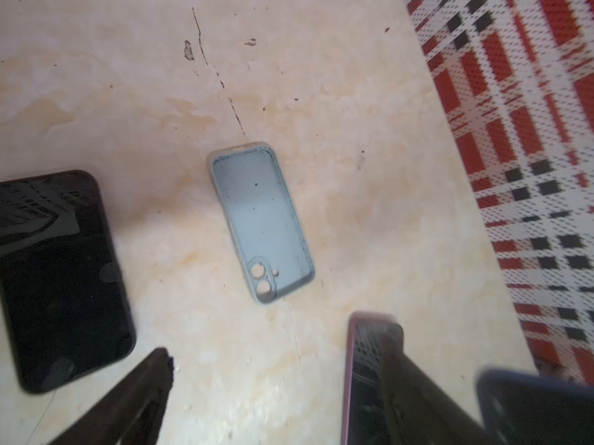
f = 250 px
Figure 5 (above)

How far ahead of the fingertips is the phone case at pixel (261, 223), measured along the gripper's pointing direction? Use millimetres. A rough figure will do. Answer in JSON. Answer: {"answer_mm": 174}
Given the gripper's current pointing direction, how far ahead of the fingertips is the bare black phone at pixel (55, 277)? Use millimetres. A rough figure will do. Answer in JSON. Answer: {"answer_mm": 93}
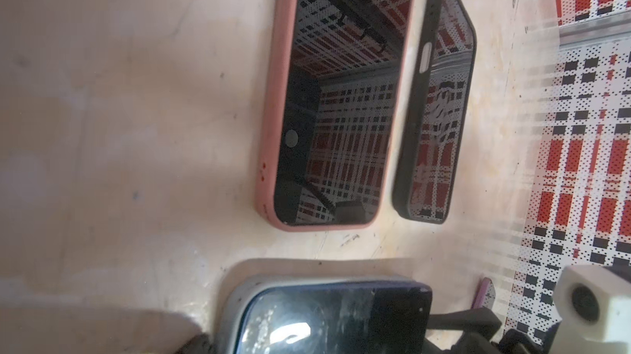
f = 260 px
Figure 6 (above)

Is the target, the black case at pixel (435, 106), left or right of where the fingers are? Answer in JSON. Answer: {"answer": "right"}
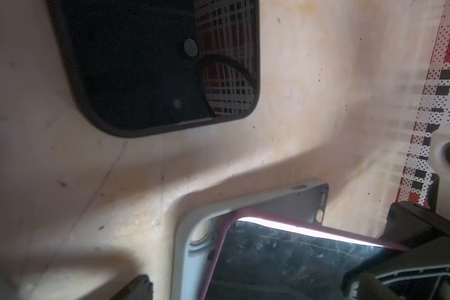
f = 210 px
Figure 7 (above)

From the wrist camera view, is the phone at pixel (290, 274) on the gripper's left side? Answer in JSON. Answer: {"answer": false}
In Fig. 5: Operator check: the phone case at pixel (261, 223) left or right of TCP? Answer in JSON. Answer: {"answer": "left"}
